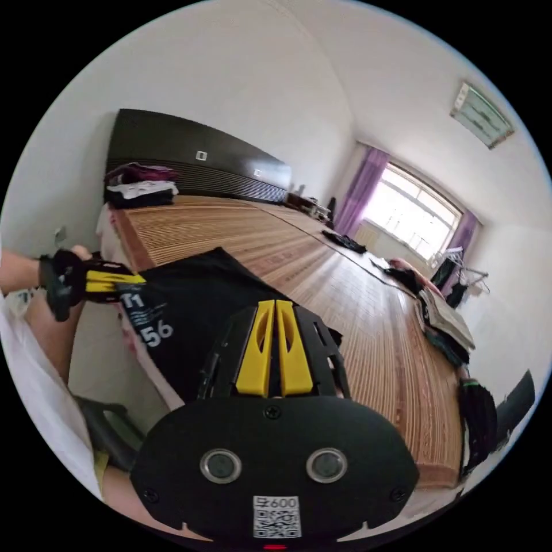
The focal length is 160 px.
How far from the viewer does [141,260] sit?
14.49 inches

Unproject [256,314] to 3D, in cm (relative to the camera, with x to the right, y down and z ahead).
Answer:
(-1.0, 2.1, 10.2)

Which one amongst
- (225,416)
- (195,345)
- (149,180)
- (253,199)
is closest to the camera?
(225,416)

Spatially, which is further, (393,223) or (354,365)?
(393,223)

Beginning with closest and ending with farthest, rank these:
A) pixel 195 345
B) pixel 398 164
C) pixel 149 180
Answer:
pixel 195 345 → pixel 149 180 → pixel 398 164

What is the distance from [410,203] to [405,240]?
992 mm

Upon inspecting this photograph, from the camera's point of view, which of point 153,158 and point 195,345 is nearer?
point 195,345

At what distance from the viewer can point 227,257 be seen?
50.1cm

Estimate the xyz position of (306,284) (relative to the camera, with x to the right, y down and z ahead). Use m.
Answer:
(0.123, 0.012, 0.587)

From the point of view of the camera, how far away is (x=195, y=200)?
3.184 feet

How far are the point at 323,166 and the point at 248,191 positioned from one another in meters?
1.991

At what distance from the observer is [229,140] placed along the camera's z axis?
3.599 feet

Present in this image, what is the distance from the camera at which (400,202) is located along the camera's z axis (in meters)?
3.064

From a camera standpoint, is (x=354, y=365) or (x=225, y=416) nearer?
(x=225, y=416)

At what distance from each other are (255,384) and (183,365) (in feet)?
0.793

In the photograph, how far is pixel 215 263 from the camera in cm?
46.0

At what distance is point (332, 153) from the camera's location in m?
2.519

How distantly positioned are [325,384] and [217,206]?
114.1 cm

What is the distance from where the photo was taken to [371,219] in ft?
11.640

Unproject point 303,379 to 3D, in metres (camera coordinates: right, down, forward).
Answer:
(0.013, 0.041, 0.061)

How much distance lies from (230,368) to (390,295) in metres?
1.046

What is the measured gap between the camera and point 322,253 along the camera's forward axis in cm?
94.7

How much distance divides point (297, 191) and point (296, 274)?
2.395 meters
